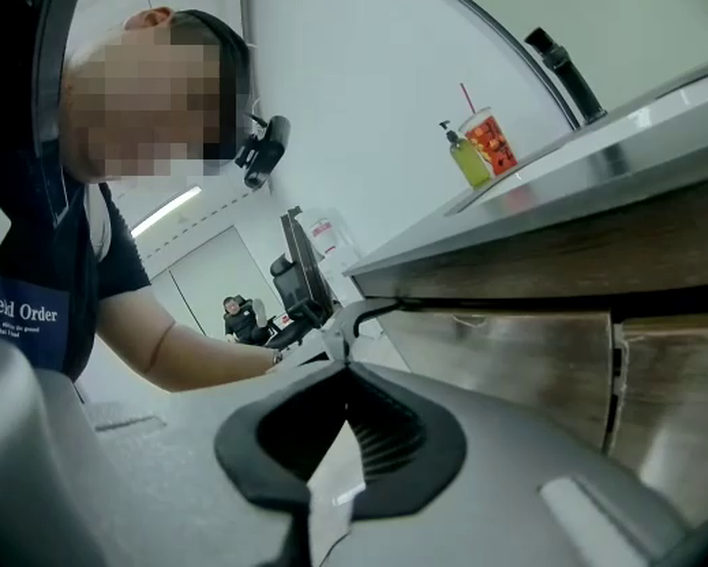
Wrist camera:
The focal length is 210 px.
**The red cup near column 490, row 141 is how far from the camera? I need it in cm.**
32 cm

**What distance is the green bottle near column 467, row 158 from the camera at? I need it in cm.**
41 cm

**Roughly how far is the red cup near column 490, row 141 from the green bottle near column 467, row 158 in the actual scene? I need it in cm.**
9 cm

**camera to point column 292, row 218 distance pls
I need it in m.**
2.62 m

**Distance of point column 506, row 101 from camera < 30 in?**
yes

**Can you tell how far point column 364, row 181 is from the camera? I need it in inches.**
42 in

